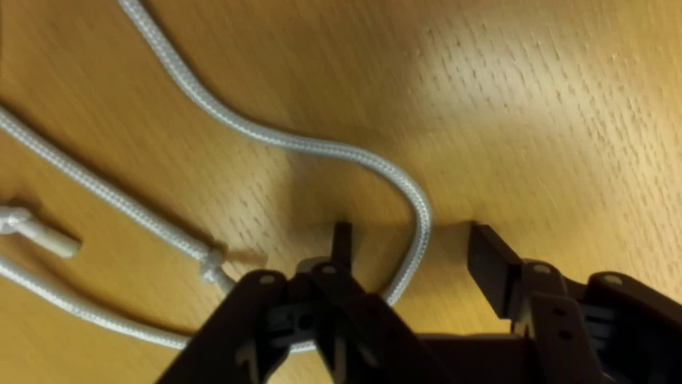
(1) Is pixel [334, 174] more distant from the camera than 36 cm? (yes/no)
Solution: No.
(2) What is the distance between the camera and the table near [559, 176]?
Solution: 16.7 cm.
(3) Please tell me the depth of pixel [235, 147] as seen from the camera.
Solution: 15.7 cm.
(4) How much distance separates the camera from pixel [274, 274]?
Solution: 11.8 cm.
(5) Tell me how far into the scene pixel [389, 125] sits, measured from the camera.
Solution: 15.7 cm.
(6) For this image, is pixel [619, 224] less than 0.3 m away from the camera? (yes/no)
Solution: Yes.
